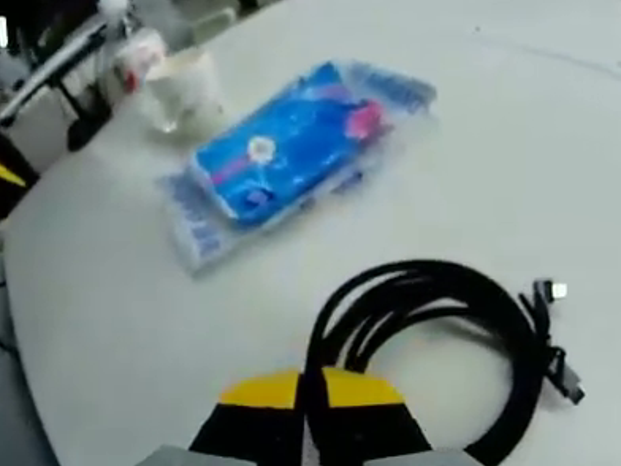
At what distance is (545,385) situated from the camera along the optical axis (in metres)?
0.111

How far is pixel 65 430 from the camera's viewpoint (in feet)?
0.492

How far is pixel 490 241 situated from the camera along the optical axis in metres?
0.164

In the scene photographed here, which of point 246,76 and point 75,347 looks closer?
point 75,347

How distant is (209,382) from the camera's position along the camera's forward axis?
0.157m

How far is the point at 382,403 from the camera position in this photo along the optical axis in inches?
3.16

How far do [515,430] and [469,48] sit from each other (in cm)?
36.0

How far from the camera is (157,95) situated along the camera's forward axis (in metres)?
0.270

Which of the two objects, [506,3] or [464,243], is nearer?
[464,243]

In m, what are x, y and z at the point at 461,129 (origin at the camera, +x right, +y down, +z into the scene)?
(0.113, -0.076, 0.223)

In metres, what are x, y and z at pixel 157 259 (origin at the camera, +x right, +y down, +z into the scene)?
(-0.110, 0.020, 0.225)

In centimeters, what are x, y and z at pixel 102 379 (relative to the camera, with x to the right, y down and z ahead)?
(-13.3, 9.6, 17.1)

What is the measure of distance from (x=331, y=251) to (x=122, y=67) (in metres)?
0.288

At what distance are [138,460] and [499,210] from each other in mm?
248

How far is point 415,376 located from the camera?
0.135 meters

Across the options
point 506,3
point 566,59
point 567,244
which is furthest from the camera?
point 506,3

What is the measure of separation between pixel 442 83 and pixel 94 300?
34.7 cm

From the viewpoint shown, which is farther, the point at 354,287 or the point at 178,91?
the point at 178,91

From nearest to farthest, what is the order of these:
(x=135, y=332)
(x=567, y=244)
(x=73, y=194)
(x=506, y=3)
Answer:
(x=567, y=244) → (x=135, y=332) → (x=73, y=194) → (x=506, y=3)

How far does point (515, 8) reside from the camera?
365 mm

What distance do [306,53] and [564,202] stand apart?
0.349 metres

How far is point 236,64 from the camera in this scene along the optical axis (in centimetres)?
43.4

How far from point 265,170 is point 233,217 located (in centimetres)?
4.1
